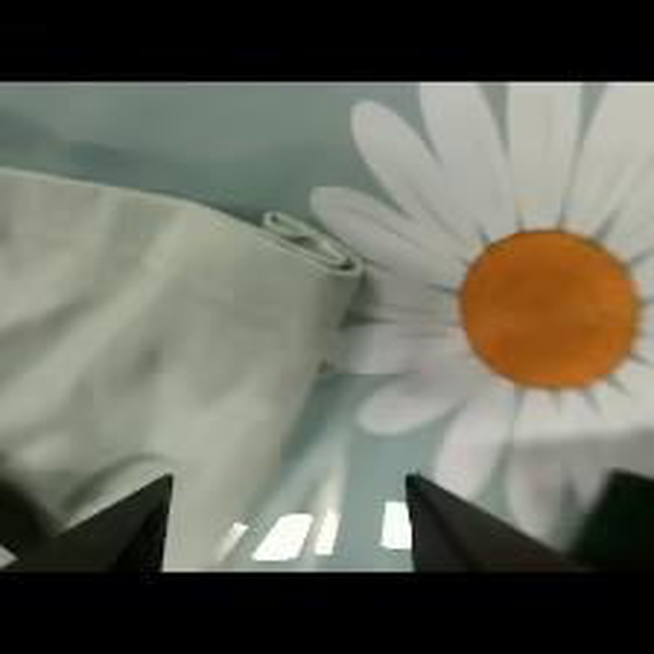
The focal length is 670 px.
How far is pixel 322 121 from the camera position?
158 millimetres

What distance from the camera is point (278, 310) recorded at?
186 millimetres

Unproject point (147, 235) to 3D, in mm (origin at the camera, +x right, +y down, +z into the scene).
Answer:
(-40, -38, 197)

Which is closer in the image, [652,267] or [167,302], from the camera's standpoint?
[652,267]

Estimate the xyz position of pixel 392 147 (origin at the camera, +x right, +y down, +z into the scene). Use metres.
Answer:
(0.025, -0.049, 0.153)

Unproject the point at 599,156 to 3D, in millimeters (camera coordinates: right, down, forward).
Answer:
(63, -42, 135)

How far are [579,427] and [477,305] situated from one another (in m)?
0.04

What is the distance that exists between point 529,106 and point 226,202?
79 mm

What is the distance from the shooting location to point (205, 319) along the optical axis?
0.20 metres

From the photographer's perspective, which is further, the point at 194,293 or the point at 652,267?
the point at 194,293

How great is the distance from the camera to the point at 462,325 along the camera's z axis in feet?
0.55

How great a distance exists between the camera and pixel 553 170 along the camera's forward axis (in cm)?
14.0

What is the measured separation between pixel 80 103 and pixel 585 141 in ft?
0.43

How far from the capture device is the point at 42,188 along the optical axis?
0.21 m

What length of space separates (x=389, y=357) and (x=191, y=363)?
0.212 ft

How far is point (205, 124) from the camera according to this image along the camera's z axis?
172 millimetres

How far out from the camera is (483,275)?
161mm

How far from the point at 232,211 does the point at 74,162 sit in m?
0.05

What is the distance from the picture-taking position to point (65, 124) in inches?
7.60

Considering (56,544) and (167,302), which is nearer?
(56,544)

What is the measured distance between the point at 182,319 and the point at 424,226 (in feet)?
0.26
